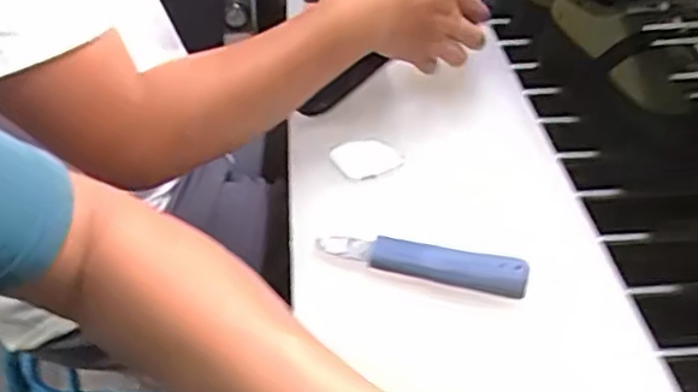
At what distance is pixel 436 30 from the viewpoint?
2.222ft

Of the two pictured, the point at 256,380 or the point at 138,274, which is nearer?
the point at 256,380

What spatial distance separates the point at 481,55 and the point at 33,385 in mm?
690

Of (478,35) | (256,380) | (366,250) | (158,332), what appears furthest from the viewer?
(478,35)

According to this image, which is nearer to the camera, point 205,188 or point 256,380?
point 256,380

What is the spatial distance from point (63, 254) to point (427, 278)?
0.26m

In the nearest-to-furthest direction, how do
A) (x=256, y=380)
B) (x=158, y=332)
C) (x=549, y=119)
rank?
(x=256, y=380) < (x=158, y=332) < (x=549, y=119)

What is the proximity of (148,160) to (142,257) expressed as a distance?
7.30 inches

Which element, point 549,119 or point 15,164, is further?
point 549,119

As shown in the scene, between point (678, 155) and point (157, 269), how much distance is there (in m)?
0.65

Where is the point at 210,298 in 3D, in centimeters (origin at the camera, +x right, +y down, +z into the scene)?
(-7.1, 5.2, 34.8)

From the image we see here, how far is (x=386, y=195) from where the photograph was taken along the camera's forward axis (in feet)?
2.78

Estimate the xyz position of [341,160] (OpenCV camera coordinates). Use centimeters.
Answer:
(-0.7, -3.1, 60.8)

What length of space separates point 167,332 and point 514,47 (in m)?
0.73

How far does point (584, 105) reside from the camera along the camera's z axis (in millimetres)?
762

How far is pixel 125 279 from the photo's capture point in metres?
0.36

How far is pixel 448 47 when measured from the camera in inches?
25.88

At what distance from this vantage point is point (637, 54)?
77.8cm

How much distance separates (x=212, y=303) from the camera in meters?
0.34

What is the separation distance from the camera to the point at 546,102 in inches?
32.53

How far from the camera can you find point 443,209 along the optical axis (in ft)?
2.83

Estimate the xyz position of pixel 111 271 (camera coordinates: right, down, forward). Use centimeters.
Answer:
(-12.5, 4.0, 35.8)
